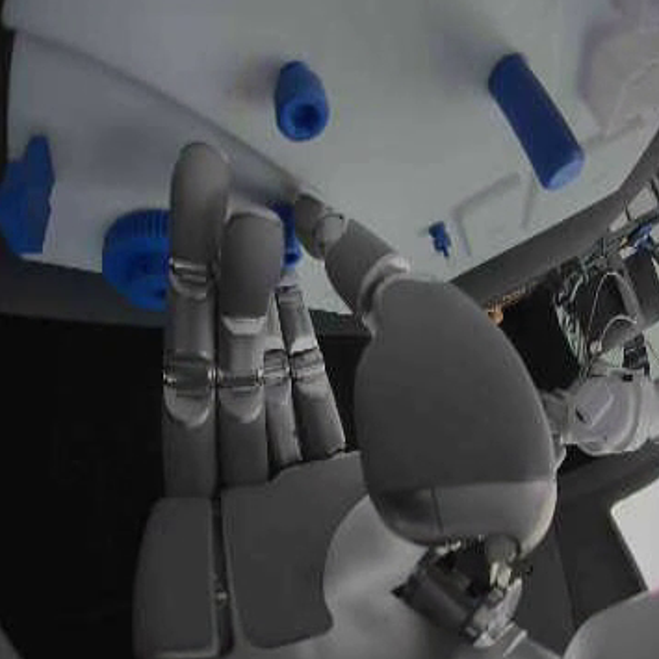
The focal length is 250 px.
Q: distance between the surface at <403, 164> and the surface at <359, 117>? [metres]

0.038

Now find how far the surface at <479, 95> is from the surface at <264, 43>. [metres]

0.081

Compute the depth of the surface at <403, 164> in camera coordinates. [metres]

0.107

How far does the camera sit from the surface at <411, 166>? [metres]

0.109

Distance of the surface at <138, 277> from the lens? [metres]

0.100

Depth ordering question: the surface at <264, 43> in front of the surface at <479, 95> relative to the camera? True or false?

true

